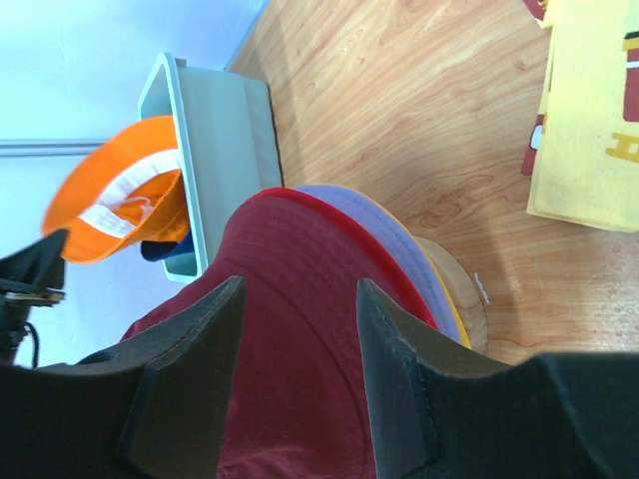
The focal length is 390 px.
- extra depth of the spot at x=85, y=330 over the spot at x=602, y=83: 61 centimeters
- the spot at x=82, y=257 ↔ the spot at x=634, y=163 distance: 56 centimeters
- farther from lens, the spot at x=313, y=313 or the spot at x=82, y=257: the spot at x=82, y=257
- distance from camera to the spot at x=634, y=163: 21 centimeters
